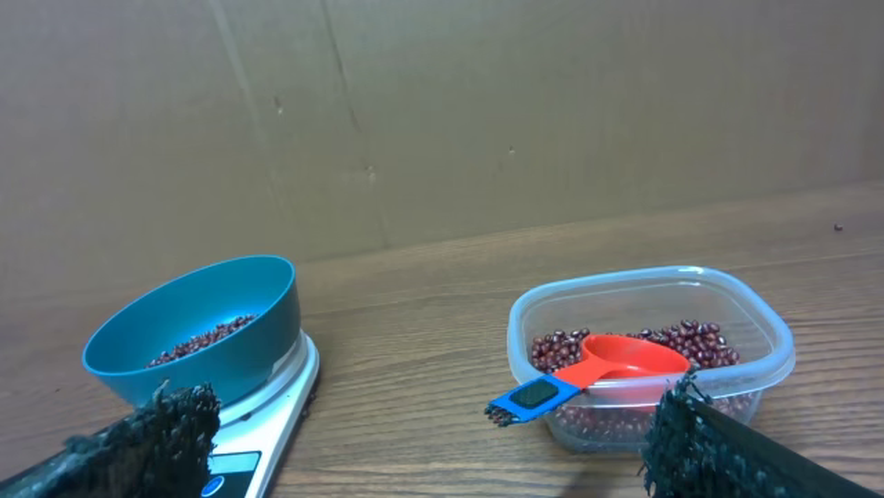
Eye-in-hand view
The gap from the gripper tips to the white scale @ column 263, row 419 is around 305 millimetres.
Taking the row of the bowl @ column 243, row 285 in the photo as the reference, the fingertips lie below it.
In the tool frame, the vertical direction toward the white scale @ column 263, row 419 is down.
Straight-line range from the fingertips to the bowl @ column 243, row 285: 400 millimetres.
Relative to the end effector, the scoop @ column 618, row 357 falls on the right.
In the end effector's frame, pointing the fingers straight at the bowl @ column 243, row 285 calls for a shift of 196 millimetres left and 148 millimetres down.
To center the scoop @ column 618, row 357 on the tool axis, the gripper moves 112 millimetres right and 109 millimetres down.
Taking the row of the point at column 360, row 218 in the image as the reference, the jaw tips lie below it.
